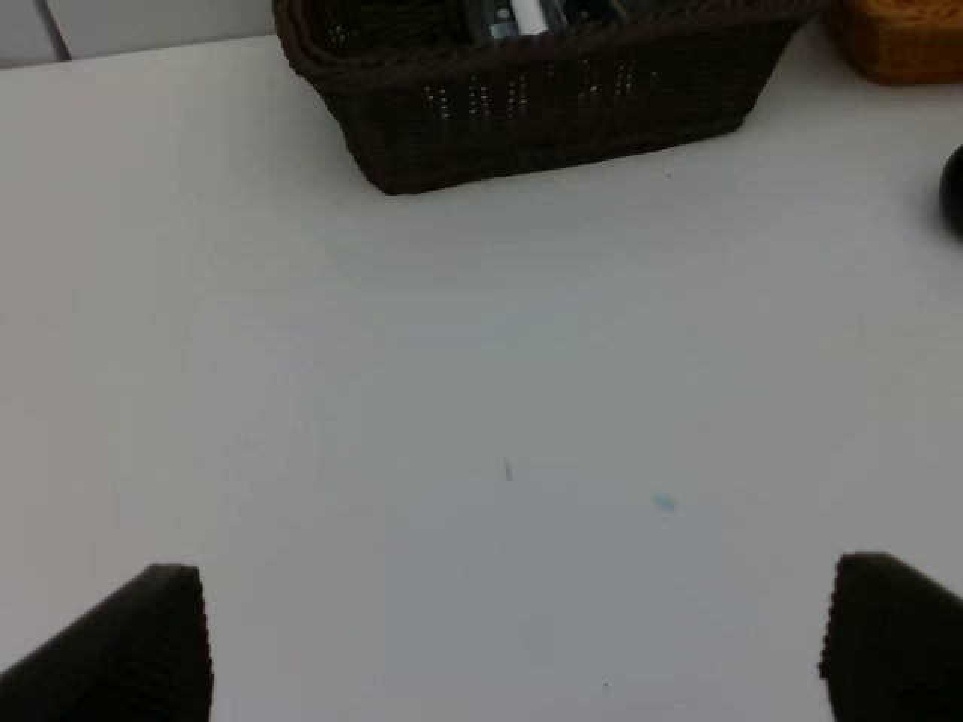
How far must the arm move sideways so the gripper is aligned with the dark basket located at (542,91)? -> Roughly 27 millimeters right for the dark basket located at (542,91).
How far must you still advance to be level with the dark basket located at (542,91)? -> 406 millimeters along the approach axis.
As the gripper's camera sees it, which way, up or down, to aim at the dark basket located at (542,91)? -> Move up in the image.
